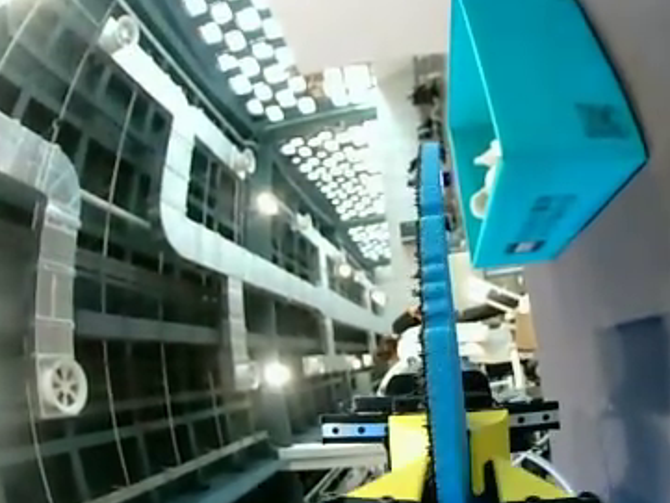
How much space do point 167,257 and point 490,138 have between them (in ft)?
20.78

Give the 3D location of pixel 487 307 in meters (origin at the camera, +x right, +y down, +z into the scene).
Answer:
(1.047, 0.379, 2.530)

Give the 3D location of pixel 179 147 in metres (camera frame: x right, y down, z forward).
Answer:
(-2.651, -1.728, 5.952)

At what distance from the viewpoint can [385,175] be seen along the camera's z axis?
811.6cm

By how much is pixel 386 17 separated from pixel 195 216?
4.58 meters

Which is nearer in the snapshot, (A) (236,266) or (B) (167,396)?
(B) (167,396)

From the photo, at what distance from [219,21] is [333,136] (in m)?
3.61

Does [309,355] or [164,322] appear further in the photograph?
[309,355]

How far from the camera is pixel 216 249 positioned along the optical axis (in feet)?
22.41

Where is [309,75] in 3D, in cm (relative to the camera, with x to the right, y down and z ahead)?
(-70.5, -335.7, 702.1)

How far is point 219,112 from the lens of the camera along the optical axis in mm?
7327

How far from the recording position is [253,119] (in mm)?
8295

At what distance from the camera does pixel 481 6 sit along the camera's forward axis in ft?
1.17

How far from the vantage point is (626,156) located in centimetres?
26.9

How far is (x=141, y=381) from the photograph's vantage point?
5.24 meters

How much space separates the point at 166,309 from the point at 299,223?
4.07 metres

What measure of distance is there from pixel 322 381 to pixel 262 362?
1534mm

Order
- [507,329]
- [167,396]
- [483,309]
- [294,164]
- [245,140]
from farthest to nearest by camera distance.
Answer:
1. [294,164]
2. [245,140]
3. [167,396]
4. [483,309]
5. [507,329]

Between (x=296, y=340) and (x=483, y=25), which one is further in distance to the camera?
(x=296, y=340)

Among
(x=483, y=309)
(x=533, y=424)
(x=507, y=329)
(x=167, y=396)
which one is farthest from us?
(x=167, y=396)

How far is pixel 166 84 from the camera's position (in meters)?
5.49

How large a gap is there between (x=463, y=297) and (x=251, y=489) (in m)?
5.89

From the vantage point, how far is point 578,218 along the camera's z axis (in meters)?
0.40
